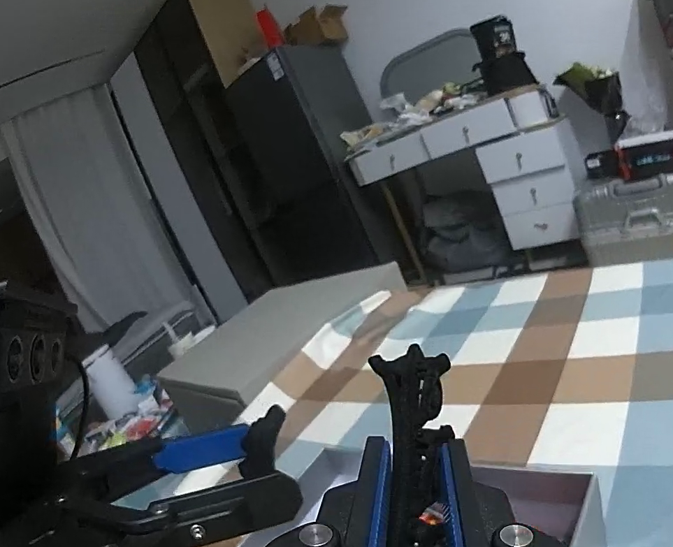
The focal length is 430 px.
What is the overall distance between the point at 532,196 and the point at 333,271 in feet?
3.846

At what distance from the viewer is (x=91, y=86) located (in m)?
2.931

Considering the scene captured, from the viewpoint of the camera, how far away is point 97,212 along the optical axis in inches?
121.13

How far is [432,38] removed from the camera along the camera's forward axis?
1885mm

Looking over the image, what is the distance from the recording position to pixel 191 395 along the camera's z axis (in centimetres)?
68.0

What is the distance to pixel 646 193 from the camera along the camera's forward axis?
1.052 metres

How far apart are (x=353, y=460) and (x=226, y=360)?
0.445m

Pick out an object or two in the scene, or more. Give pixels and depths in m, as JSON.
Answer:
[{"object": "black hair clip", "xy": [413, 399], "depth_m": 0.129}]

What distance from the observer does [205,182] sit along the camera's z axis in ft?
9.186

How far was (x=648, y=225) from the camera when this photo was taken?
3.546 ft

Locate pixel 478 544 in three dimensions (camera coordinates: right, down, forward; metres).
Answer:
(0.025, 0.050, 0.065)

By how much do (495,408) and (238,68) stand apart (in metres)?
2.541

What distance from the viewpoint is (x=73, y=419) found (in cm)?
123.4

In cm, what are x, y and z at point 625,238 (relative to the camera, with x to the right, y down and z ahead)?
(88.9, -14.1, 113.3)

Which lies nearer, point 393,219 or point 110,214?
point 393,219

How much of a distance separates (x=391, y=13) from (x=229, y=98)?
97.1cm

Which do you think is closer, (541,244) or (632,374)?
(632,374)
